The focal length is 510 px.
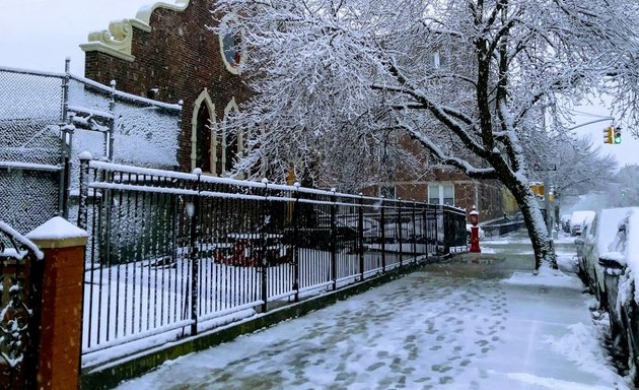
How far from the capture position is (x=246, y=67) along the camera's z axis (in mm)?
17484

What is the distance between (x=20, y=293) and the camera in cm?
367

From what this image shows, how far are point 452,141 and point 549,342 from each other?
11.4m

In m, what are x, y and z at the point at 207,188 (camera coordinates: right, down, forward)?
(-1.38, -0.08, 6.27)

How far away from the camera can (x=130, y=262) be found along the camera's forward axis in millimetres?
5406

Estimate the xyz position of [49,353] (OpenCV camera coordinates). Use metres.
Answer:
(-1.94, 1.14, 3.66)

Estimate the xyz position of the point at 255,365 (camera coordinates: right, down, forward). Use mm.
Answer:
(-683, 1802, 5418)

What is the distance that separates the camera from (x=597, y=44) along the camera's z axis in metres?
12.1

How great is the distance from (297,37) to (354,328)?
23.0 feet

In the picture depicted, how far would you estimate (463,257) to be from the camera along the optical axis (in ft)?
58.5

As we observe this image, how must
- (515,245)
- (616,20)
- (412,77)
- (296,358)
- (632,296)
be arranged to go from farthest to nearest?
(515,245) > (412,77) > (616,20) > (296,358) > (632,296)

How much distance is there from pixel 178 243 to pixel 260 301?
6.03 ft

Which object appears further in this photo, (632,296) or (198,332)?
(198,332)

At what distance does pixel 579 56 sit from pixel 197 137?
37.3 ft

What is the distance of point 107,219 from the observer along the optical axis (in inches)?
189

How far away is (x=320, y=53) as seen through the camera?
10867 millimetres

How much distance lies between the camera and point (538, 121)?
15.5 metres

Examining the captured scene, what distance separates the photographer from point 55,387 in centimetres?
368

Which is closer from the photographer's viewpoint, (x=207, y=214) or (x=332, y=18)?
(x=207, y=214)

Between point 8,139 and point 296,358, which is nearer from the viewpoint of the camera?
point 296,358

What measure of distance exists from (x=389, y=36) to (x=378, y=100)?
1735mm

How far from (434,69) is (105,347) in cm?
1304

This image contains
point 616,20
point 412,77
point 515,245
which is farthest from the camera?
point 515,245
